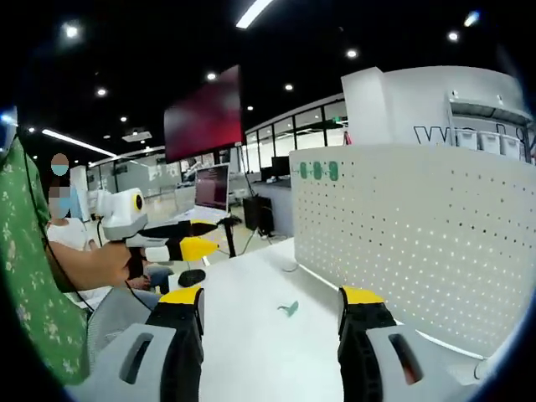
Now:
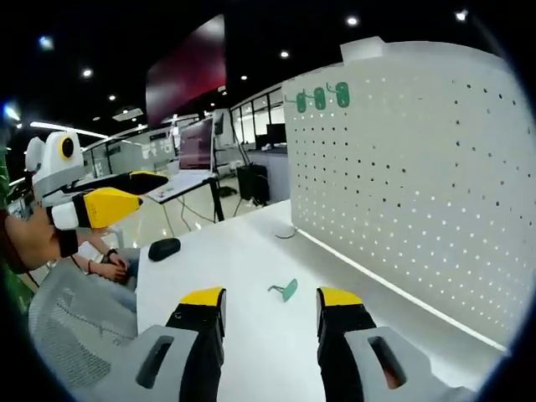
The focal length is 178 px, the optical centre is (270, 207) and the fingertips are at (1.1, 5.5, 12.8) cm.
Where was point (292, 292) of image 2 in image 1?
[295, 311]
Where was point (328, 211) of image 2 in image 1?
[323, 253]
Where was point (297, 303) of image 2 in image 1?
[298, 318]
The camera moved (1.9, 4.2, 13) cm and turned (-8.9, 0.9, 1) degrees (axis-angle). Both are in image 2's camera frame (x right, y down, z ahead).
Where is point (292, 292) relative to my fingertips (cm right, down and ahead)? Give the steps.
Match in image 1: (295, 311)
Lens distortion: too large to triangulate
Depth by eye ≈ 27.4 cm
Right of the camera ≈ 3.7 cm
Down from the camera ≈ 14.5 cm
Offset = (right, down, depth) − fingertips = (3.7, 14.5, 27.4) − (1.1, 5.5, 12.8) = (2.6, 9.0, 14.6) cm
Is that point where the fingertips would close? no
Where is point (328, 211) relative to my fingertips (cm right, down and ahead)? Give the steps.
Match in image 1: (323, 253)
Lens distortion: too large to triangulate
Depth by eye ≈ 34.3 cm
Right of the camera ≈ 11.6 cm
Down from the camera ≈ 0.8 cm
Offset = (right, down, depth) − fingertips = (11.6, 0.8, 34.3) − (1.1, 5.5, 12.8) = (10.5, -4.7, 21.5) cm
Is that point where the fingertips would close? no
